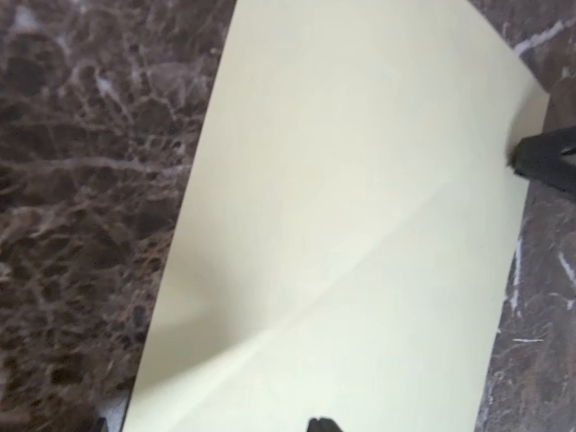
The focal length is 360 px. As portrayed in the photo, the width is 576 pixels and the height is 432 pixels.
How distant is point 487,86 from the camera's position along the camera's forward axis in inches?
8.02

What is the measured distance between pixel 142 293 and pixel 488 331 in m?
0.20

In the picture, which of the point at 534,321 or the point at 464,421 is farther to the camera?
the point at 534,321

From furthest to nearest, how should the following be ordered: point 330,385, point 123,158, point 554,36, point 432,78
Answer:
point 554,36, point 432,78, point 330,385, point 123,158

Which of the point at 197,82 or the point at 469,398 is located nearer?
the point at 197,82

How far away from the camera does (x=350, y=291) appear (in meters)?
0.15

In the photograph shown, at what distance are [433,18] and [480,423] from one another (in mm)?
195

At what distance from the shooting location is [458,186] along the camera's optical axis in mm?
193

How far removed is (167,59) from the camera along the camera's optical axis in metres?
0.10

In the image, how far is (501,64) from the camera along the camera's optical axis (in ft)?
0.69

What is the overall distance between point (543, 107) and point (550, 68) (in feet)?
0.07

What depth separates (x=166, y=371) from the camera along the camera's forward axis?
0.10 meters

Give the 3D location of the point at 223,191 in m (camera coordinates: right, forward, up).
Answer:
(-0.020, 0.110, 0.007)

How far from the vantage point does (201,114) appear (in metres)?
0.10

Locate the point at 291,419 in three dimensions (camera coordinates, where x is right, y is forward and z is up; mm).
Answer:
(0, 133, -69)

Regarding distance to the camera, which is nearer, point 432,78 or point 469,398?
point 432,78

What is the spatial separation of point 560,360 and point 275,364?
24.5cm

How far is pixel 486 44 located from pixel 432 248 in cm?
9.5

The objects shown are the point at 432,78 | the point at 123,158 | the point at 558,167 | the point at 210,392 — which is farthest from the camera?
the point at 558,167

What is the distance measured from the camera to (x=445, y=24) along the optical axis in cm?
17.8

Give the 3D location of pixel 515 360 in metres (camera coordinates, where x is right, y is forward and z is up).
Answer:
(0.127, 0.244, -0.079)

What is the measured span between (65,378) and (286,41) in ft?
0.37

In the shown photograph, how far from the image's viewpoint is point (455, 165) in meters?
0.19
